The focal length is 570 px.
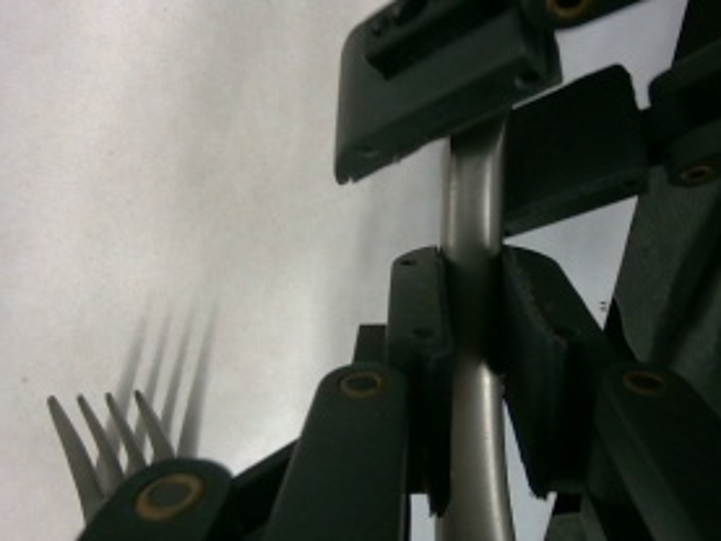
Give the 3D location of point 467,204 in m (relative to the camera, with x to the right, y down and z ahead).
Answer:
(0.017, -0.011, 0.088)

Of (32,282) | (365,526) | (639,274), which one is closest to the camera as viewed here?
(365,526)

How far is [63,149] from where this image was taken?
0.137 meters

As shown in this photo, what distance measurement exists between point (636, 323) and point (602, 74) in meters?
0.147

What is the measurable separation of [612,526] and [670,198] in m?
0.176

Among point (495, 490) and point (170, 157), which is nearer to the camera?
point (495, 490)

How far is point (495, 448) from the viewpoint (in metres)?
0.094

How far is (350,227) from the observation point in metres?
0.146

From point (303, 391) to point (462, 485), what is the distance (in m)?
0.064

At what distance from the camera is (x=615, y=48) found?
0.149 meters

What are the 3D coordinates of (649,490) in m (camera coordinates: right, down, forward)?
(0.027, 0.021, 0.051)

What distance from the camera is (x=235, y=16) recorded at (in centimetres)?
13.8

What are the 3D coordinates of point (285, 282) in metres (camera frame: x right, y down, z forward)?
(-0.019, 0.003, 0.146)

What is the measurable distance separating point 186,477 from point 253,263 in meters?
0.089

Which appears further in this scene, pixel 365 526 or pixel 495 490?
pixel 495 490

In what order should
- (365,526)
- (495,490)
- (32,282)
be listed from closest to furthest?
(365,526) < (495,490) < (32,282)

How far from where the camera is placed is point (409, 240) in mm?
148

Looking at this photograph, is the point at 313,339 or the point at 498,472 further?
the point at 313,339

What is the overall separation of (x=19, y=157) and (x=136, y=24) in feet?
0.133

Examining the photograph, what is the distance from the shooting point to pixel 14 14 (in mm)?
133

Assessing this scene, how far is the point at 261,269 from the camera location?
0.145 metres

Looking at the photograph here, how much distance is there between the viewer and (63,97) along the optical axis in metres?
0.136

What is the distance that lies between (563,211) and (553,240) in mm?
55
